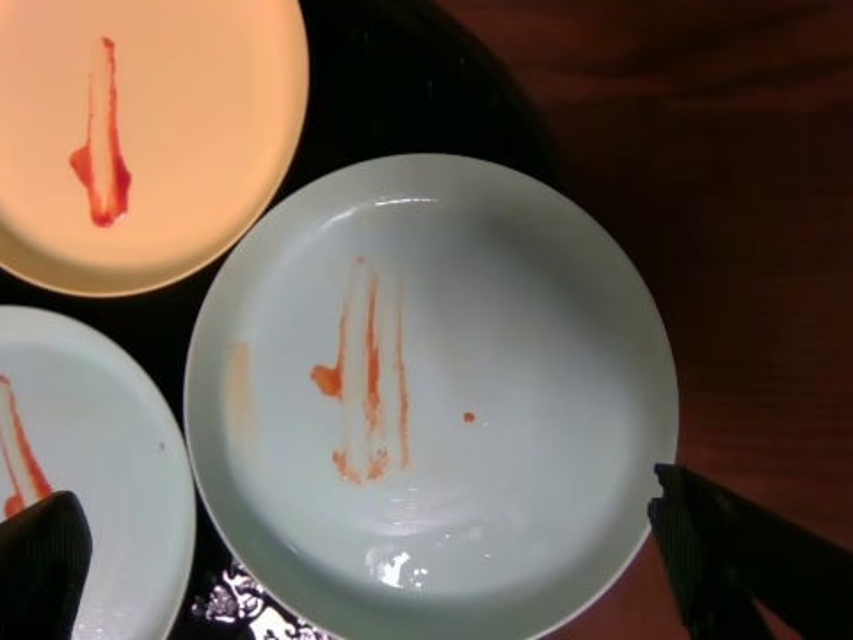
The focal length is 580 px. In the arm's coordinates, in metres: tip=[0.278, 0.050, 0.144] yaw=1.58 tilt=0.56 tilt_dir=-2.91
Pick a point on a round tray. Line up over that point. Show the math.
Round tray: pixel (414, 91)
Spot straight below the gripper: (404, 442)
Gap right in the image ≈ 0.005 m
Gap up in the image ≈ 0.154 m
Image right, in the arm's axes = (cos(yaw), sin(yaw)) = (cos(1.58), sin(1.58)) = (-0.009, 1.000)
Image up, in the arm's axes = (-sin(yaw), cos(yaw)) = (-1.000, -0.009)
Move = gap right × image right + gap up × image up = 0.005 × (-0.009, 1.000) + 0.154 × (-1.000, -0.009) = (-0.154, 0.004) m
Target = tip + move = (0.278, 0.050) + (-0.154, 0.004) = (0.124, 0.054) m
Distance to move = √((-0.154)² + 0.004²) = 0.154 m
Lined up before the move (within 0.02 m)? 0.154 ≥ 0.02, so no
